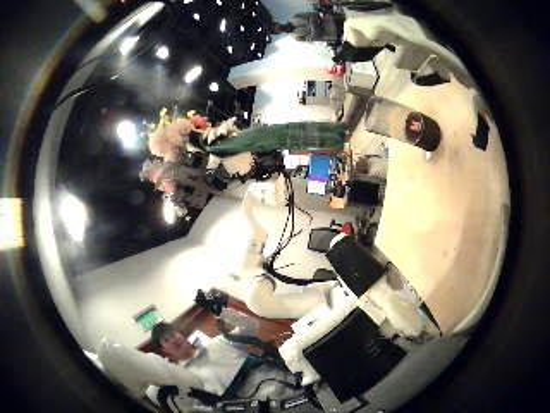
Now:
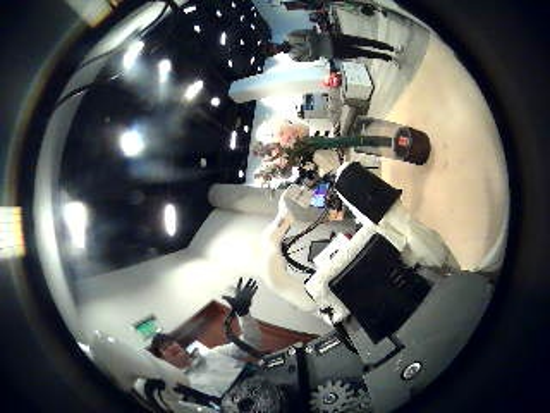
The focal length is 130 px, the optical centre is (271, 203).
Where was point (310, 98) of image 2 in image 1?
[312, 85]
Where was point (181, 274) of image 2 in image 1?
[181, 262]
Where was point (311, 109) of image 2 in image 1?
[313, 95]
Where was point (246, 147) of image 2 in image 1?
hidden
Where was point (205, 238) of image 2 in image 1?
[205, 224]
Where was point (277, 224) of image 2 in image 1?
moved
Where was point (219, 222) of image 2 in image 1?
[219, 209]
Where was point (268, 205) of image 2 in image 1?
hidden
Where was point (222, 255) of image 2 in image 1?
[222, 242]
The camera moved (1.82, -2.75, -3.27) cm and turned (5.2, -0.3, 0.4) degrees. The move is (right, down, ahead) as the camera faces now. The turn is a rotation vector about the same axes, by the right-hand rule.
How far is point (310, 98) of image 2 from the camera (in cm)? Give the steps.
Match in image 1: (312, 85)
Lens distortion: too large to triangulate
Depth by eye ≈ 349.0 cm
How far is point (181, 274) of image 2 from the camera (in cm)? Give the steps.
Match in image 1: (181, 262)
Lens distortion: too large to triangulate
Depth by eye ≈ 176.8 cm
